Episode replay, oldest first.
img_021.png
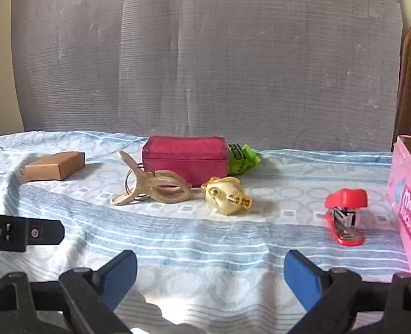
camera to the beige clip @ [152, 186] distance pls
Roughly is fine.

Roughly 31 centimetres.

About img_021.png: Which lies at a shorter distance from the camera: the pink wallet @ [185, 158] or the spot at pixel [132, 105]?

The pink wallet @ [185, 158].

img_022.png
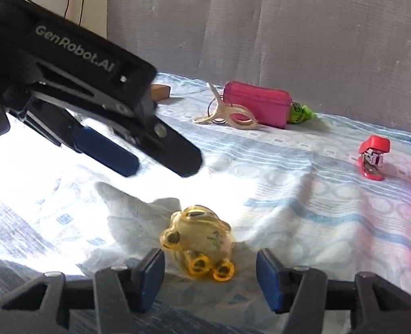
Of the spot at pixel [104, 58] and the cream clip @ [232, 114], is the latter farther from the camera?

Yes.

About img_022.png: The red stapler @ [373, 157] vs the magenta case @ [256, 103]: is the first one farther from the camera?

No.

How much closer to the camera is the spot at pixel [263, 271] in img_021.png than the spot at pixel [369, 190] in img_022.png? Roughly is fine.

7 centimetres.

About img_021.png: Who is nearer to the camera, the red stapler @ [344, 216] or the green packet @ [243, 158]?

The red stapler.

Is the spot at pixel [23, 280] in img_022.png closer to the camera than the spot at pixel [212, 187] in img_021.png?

Yes.

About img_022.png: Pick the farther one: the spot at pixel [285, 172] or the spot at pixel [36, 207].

The spot at pixel [285, 172].

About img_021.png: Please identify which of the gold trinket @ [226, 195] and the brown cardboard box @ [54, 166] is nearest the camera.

The gold trinket.

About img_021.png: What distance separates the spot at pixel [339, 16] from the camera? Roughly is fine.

Roughly 38 centimetres.

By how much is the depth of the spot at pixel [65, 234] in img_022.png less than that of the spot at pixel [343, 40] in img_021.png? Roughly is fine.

21 centimetres.

